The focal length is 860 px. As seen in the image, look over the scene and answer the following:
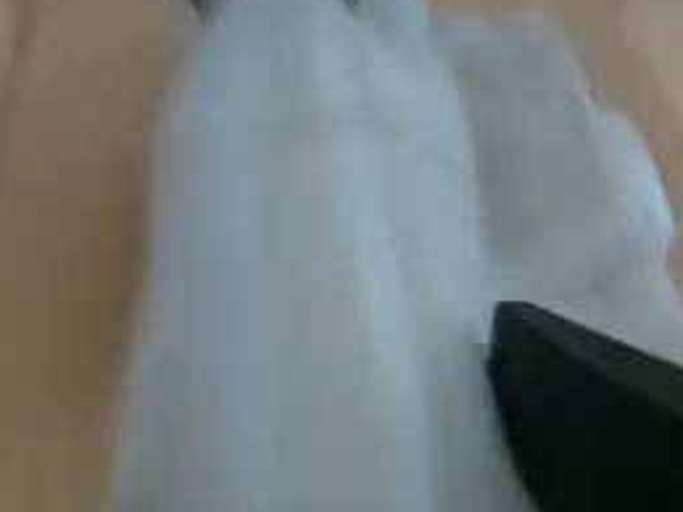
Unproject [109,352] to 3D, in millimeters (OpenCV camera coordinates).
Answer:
(-48, 20, 172)

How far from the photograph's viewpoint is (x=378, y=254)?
12.5 cm

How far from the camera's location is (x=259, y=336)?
116 mm

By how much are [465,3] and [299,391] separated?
0.610 ft

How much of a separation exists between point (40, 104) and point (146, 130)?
3.2 centimetres

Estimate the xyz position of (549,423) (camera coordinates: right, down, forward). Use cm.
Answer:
(2.1, 1.7, 9.8)

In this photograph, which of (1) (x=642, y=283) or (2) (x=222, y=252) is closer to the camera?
(2) (x=222, y=252)

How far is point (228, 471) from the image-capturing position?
0.347ft

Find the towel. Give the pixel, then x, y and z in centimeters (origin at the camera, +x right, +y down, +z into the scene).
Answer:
[328,241], at (-0.2, -0.2, 12.5)

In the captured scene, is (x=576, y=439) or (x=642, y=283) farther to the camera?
(x=642, y=283)

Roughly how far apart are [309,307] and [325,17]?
69 millimetres

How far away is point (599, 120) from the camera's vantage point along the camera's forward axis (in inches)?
8.99

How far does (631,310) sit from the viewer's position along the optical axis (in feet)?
0.624

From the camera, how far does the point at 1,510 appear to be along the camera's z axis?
14.7 centimetres

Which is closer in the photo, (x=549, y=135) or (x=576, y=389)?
(x=576, y=389)

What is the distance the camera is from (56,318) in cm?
17.5

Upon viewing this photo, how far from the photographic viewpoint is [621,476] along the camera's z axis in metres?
0.088

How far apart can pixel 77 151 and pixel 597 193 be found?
0.403ft
